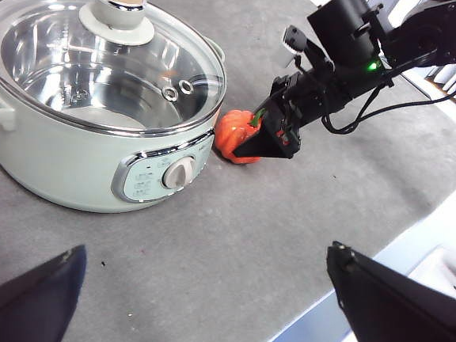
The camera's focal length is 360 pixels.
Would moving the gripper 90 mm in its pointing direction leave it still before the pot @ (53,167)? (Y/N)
Y
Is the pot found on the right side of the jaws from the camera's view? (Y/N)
N
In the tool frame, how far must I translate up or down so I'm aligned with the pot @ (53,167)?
33 mm down
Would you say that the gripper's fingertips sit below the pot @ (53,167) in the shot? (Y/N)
Y
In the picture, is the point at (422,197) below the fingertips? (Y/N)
N
